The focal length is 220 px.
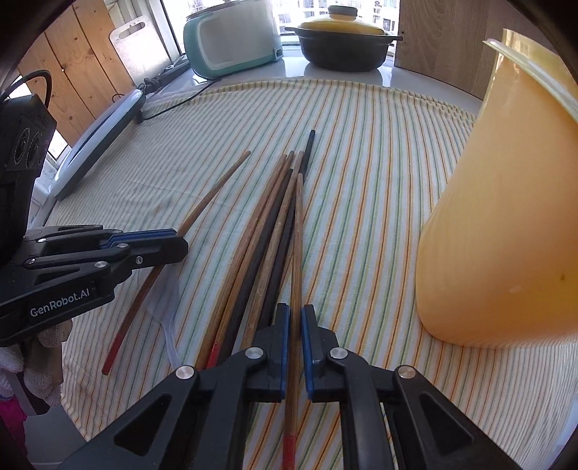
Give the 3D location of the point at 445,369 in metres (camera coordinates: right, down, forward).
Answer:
(0.097, 0.074, 0.099)

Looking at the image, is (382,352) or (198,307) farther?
(198,307)

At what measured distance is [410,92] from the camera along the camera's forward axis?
0.210m

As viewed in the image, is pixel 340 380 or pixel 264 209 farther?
pixel 264 209

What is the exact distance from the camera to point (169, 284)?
0.143m

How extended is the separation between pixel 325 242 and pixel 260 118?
163 millimetres

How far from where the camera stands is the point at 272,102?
222 mm

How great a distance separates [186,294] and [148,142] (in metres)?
0.229

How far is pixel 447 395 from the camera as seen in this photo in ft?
0.299

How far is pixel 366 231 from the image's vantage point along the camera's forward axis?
0.467 ft

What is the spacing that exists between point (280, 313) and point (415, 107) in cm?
27.8

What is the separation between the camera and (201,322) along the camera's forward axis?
130mm

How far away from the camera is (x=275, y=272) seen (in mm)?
136

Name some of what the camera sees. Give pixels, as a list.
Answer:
- yellow lid [342, 24]
- yellow plastic cup [499, 224]
- teal appliance [231, 39]

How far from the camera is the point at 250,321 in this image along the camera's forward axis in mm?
125

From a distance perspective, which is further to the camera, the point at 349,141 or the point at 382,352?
the point at 349,141

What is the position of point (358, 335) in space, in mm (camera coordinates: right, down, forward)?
(39, 49, 117)

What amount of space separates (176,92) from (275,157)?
31.6 centimetres
